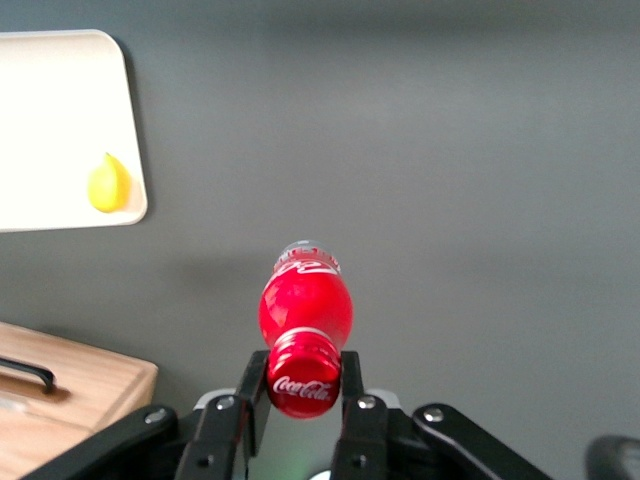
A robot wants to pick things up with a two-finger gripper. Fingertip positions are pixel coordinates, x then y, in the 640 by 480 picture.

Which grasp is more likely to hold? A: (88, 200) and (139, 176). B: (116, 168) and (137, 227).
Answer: A

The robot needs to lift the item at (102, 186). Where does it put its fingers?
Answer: [[100, 153], [124, 212]]

